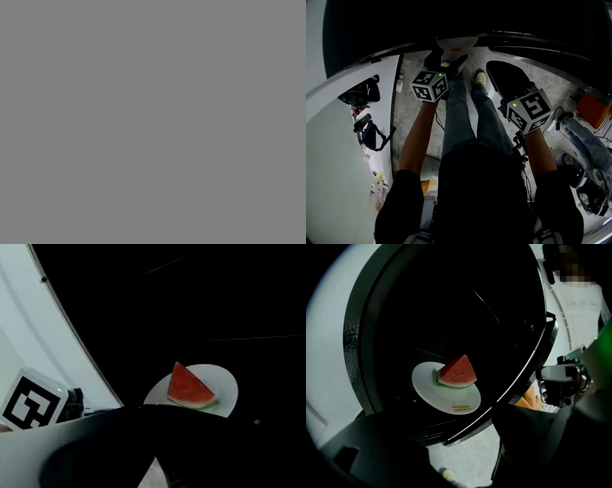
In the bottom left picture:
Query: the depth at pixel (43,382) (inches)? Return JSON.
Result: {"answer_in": 7.3}
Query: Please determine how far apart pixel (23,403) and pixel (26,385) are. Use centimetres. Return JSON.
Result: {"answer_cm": 2.0}
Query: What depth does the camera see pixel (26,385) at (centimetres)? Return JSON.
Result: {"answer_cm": 18.1}
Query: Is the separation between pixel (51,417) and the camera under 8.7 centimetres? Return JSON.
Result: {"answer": false}
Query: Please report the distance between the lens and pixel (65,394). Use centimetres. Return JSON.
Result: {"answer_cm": 18.8}
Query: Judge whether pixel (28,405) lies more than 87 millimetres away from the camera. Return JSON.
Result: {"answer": true}
